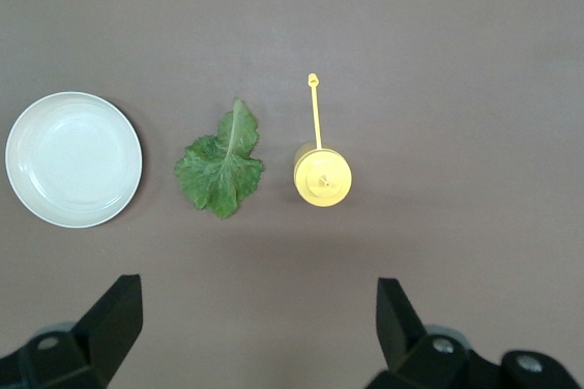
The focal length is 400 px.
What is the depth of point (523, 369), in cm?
9.3
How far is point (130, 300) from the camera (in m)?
0.141
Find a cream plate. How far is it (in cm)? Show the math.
Location: (74, 151)
Opposite edges: (5, 159), (141, 159)
Apparent size = 141 − 5 = 136 px
Physical size ≈ 19.6 cm
Depth = focal length × physical size / apparent size = 400 × 19.6 / 136 = 57.6 cm
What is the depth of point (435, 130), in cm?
59.6
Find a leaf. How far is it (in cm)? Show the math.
Location: (216, 172)
Opposite edges: (190, 199), (257, 133)
Apparent size = √((257 − 190)² + (199 − 133)²) = 94 px
Physical size ≈ 13.9 cm
Depth = focal length × physical size / apparent size = 400 × 13.9 / 94 = 59.1 cm
